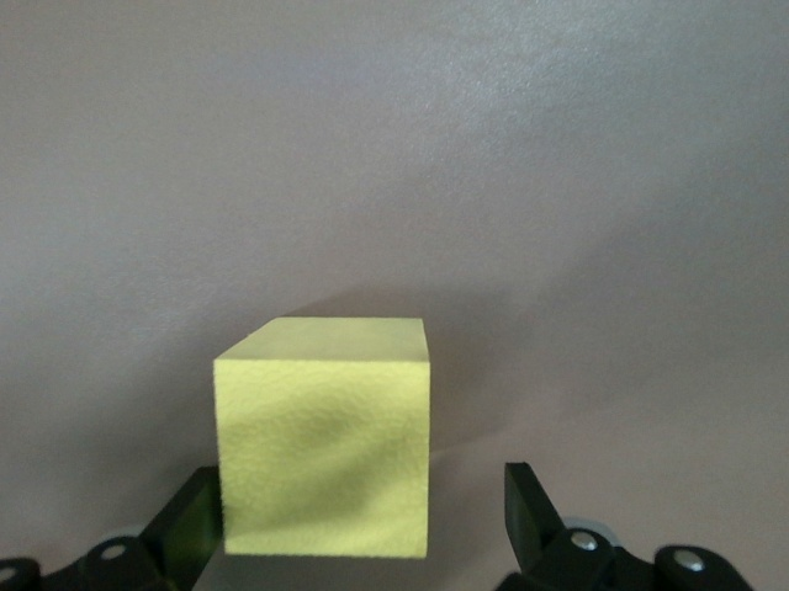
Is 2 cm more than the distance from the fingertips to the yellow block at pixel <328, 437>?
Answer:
no
